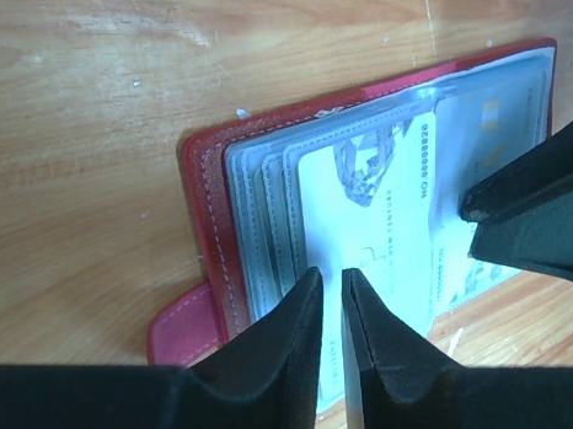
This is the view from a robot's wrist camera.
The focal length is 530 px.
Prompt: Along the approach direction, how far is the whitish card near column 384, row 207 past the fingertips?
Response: 3 centimeters

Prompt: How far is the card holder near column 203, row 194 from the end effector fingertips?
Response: 4 centimeters

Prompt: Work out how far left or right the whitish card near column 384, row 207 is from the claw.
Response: right 2 centimeters

